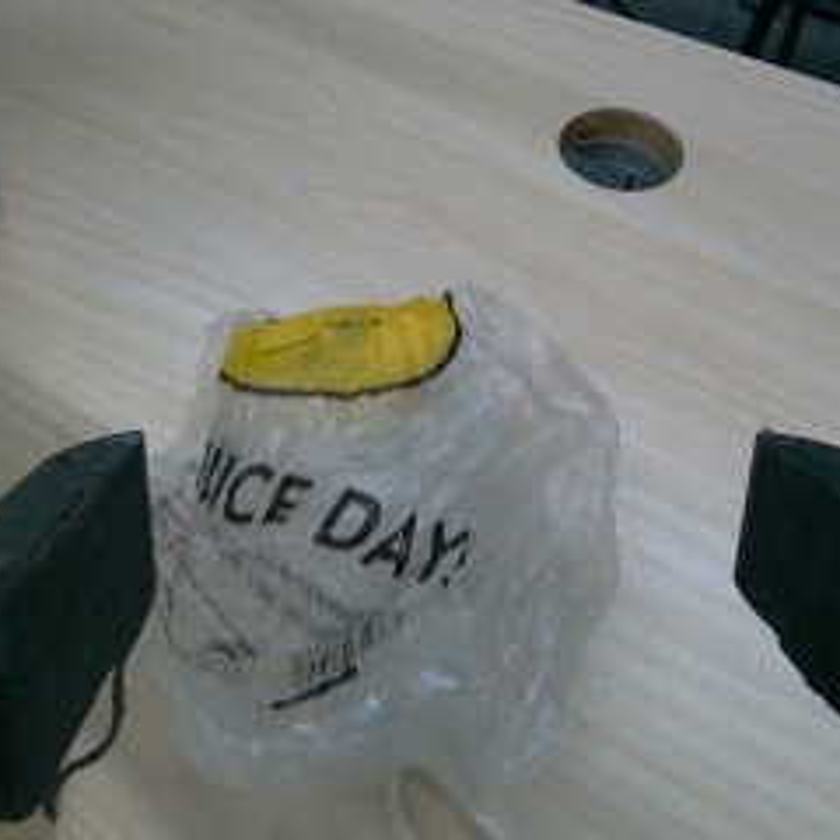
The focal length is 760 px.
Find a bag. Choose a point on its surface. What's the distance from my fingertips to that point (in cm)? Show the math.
Where the fingertips would meet: pixel (437, 463), depth ~ 11.2 cm
Bag: pixel (386, 467), depth ~ 15.3 cm
Ahead = object depth - fingertip depth = 15.3 - 11.2 = 4.1 cm
Right of the fingertips ~ -0.7 cm
Down from the fingertips ~ 0.3 cm
Straight-line distance = sqrt(ahead**2 + right**2 + down**2) = sqrt(4.1**2 + (-0.7)**2 + 0.3**2) = 4.2 cm
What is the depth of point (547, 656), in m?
0.174
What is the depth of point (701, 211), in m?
0.291
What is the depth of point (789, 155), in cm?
30.5
